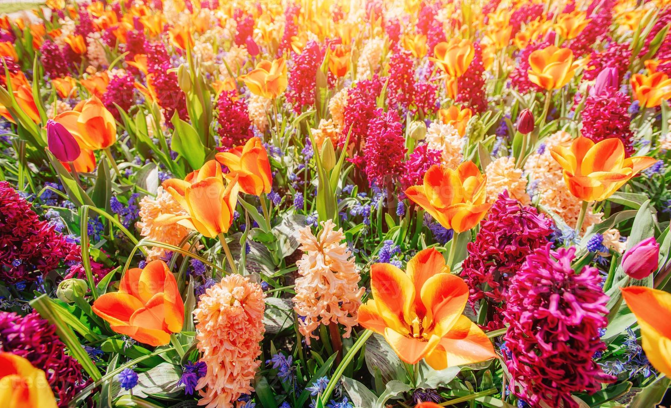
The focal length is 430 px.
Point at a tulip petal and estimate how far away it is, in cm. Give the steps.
Pixel: (410, 346)
Endpoints: (384, 337), (432, 350)
Span in the image = √((432 − 384)² + (350 − 337)²) = 50 px
Physical span ≈ 3.9 cm
Depth = focal length × physical span ÷ span in the image = 430 × 3.9 ÷ 50 = 33.5 cm
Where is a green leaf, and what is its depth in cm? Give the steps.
Pixel: (65, 334)
Endpoints: (37, 297), (98, 379)
Span in the image = √((98 − 37)² + (379 − 297)²) = 102 px
Physical span ≈ 8.4 cm
Depth = focal length × physical span ÷ span in the image = 430 × 8.4 ÷ 102 = 35.4 cm
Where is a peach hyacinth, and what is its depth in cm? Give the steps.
Pixel: (326, 281)
Endpoints: (317, 337), (324, 221)
Span in the image = √((324 − 317)² + (337 − 221)²) = 116 px
Physical span ≈ 11.3 cm
Depth = focal length × physical span ÷ span in the image = 430 × 11.3 ÷ 116 = 41.9 cm
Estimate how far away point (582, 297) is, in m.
0.302
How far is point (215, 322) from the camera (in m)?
0.386
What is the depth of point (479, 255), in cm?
41.0
